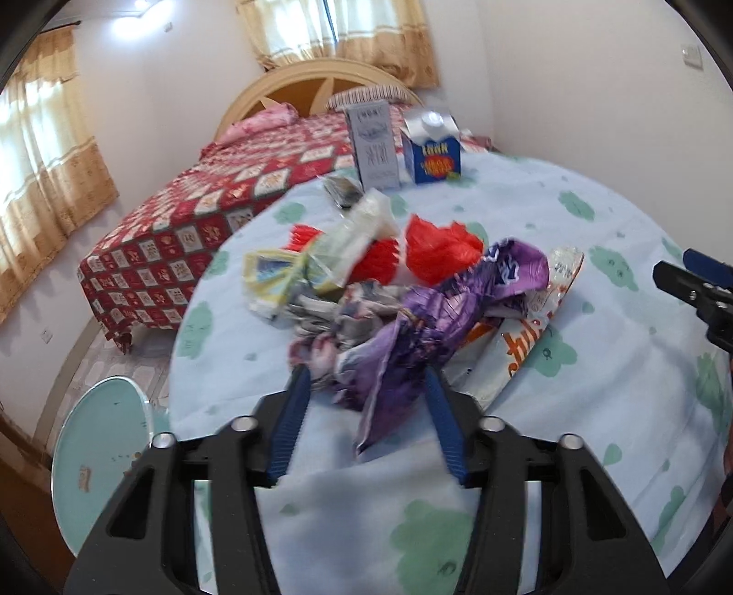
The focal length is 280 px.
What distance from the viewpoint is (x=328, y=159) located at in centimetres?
58.1

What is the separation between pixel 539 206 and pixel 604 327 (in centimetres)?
19.1

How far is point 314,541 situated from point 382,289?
0.153 meters

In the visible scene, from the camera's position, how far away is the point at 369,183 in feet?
1.209

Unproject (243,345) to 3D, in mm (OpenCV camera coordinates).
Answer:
(-94, 34, 199)

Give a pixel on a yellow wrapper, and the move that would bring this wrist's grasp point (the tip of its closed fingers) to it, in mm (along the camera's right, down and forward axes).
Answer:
(275, 275), offset (-75, -56, 94)

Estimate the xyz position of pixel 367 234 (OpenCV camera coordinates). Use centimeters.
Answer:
(0.0, -4.5, 18.8)

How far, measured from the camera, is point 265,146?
1119mm

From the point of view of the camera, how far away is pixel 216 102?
1916 millimetres

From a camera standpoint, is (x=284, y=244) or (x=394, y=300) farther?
(x=284, y=244)

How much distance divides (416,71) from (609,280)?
246.0cm

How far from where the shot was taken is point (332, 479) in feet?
0.365

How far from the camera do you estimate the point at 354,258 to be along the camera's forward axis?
19.1 cm

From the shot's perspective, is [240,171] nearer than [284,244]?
No

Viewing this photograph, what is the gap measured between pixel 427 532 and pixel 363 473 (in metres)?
0.042

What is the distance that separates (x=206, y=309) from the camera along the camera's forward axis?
23.9 cm

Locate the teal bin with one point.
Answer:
[101, 440]

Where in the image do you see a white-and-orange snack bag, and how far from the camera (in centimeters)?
(527, 339), 14.9 centimeters

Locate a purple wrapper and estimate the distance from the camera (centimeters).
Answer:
(440, 311), 12.7 centimeters

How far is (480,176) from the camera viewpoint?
367 mm

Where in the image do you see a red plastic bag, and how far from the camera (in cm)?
(440, 252), 18.8 cm

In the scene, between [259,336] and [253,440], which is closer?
[253,440]
